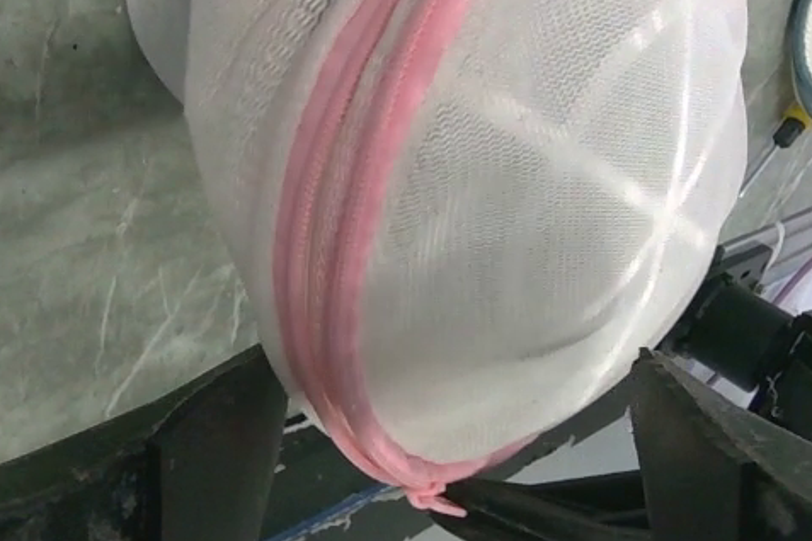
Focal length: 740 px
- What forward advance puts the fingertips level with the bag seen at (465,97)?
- 1.4 cm in the pointing direction.
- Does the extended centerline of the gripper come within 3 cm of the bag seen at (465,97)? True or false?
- False.
